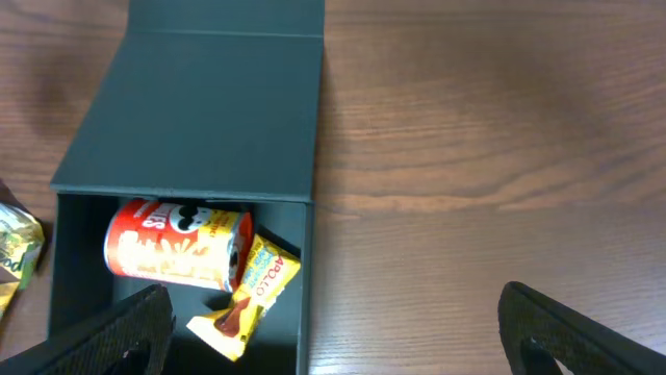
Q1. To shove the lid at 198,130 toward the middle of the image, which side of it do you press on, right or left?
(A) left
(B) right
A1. (A)

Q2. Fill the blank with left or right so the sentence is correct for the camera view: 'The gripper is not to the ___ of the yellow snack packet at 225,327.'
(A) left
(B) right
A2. (A)

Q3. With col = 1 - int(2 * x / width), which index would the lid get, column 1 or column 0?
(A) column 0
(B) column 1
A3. (B)

